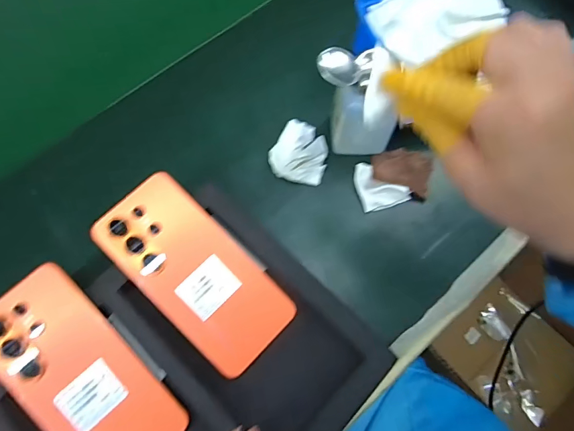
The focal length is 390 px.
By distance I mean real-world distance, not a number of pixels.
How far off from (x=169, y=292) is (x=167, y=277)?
0.01 meters

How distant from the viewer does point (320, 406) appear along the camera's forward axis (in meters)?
0.29

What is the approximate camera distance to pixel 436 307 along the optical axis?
34.1 centimetres

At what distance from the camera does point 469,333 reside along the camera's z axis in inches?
39.82

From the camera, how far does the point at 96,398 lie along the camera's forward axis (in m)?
0.29

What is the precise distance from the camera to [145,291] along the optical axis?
0.31 meters

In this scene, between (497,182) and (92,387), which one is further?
(92,387)

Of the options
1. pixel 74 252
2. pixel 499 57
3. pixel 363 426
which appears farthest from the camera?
pixel 363 426

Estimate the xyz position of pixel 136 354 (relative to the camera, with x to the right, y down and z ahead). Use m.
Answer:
(-0.119, 0.109, 0.304)

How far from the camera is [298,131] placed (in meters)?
0.39

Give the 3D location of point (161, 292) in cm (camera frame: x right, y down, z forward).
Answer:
(-10.0, 6.2, 31.0)

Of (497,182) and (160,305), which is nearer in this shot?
(497,182)

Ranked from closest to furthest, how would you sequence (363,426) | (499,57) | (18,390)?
1. (499,57)
2. (18,390)
3. (363,426)

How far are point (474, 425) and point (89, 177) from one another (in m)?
0.48

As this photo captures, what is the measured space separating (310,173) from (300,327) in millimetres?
148

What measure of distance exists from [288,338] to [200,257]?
0.10 m

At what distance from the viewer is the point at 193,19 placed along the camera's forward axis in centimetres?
69.4

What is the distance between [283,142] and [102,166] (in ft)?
0.62

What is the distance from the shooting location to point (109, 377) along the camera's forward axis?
295 mm

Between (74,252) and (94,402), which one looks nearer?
(94,402)

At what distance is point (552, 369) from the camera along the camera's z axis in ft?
2.99

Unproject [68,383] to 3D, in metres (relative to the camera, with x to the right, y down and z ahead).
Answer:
(-0.165, 0.126, 0.290)
